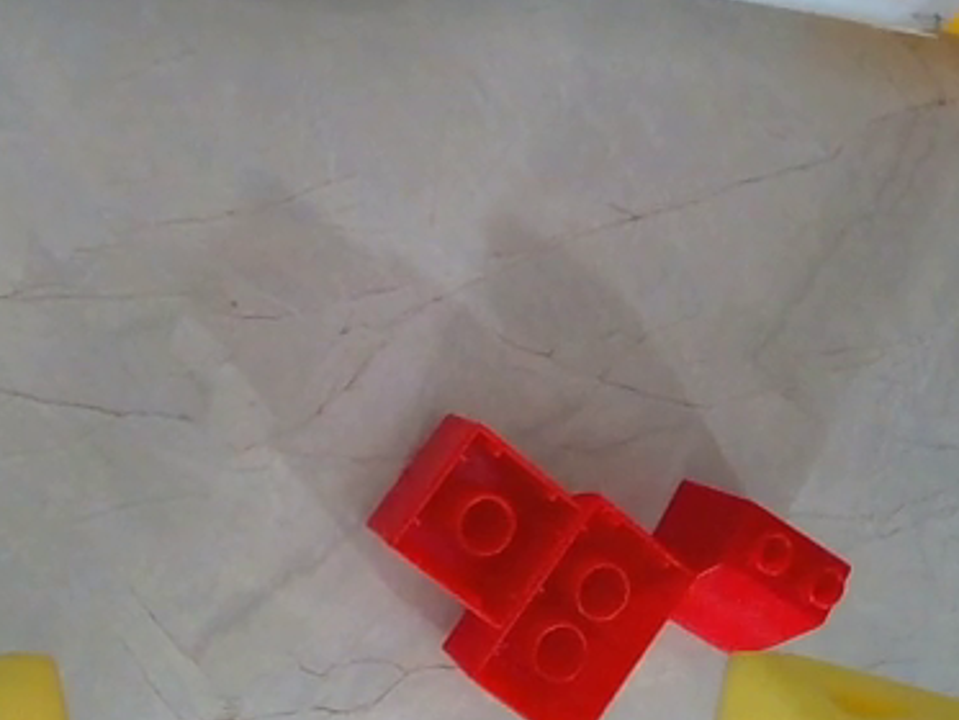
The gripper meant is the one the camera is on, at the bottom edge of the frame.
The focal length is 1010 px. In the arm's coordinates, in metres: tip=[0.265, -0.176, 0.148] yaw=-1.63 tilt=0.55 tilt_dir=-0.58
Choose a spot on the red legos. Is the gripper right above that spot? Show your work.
Red legos: at (566, 587)
Spot straight below the gripper: (210, 498)
Offset right in the image: about 0.073 m
Offset up in the image: about -0.021 m
Image right, in the arm's axes = (cos(yaw), sin(yaw)) = (cos(-1.63), sin(-1.63)) = (-0.059, -0.998)
Image up, in the arm's axes = (-sin(yaw), cos(yaw)) = (0.998, -0.059)
Move = offset right * image right + offset up * image up = 0.073 * (-0.059, -0.998) + (-0.021) * (0.998, -0.059) = (-0.025, -0.072) m
Goal = tip + move = (0.265, -0.176) + (-0.025, -0.072) = (0.240, -0.248) m
Distance to move = sqrt((-0.025)^2 + (-0.072)^2) = 0.076 m
Lined up (within 0.02 m)? 0.076 >= 0.02, so no
